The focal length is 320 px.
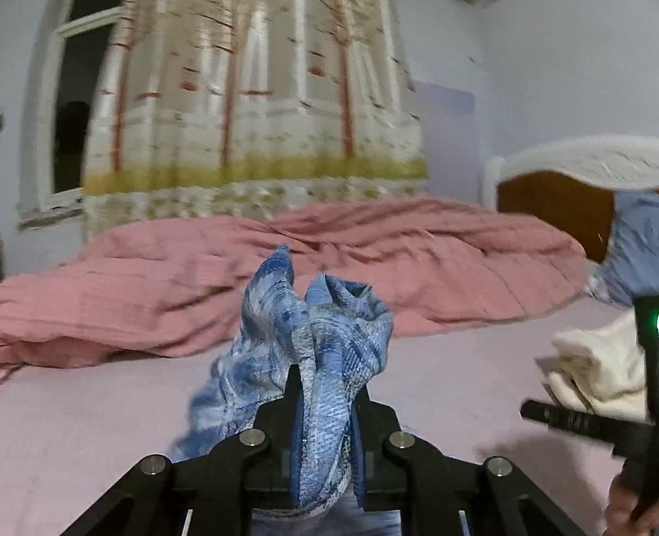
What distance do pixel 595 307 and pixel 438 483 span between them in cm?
92.7

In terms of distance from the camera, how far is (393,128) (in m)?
1.191

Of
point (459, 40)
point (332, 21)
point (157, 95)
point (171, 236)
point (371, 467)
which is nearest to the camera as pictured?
point (371, 467)

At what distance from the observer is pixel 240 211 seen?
3.580ft

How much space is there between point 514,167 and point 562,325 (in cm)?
94.3

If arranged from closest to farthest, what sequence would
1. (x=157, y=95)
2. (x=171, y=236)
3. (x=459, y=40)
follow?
1. (x=171, y=236)
2. (x=157, y=95)
3. (x=459, y=40)

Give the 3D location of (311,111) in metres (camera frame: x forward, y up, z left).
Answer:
(1.051, 0.554, 0.059)

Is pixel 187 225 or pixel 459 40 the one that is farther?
pixel 459 40

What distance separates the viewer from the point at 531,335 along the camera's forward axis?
21.95 inches

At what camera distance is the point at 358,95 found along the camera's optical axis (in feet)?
3.763

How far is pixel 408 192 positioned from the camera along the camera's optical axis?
1216 mm

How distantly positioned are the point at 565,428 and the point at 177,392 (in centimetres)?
47.9

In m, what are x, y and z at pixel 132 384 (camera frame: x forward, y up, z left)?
(0.431, -0.183, 0.321)

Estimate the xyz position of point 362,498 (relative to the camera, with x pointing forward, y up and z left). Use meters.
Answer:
(0.063, -0.055, -0.008)

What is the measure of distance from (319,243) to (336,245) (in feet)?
0.145

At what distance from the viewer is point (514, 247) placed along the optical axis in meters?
0.811

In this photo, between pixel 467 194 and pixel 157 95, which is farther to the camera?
pixel 467 194

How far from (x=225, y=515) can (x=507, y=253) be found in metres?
0.921

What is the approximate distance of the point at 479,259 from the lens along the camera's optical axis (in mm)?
762

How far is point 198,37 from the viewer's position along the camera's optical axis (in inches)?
38.50

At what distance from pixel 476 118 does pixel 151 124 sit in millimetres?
1430

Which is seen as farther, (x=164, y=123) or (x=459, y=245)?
(x=164, y=123)

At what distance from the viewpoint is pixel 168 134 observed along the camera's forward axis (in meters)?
0.977
